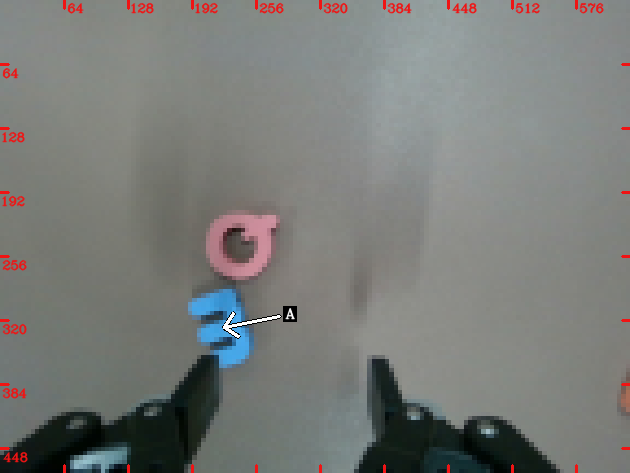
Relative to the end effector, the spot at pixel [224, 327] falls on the left.
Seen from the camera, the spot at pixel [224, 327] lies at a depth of 19 cm.
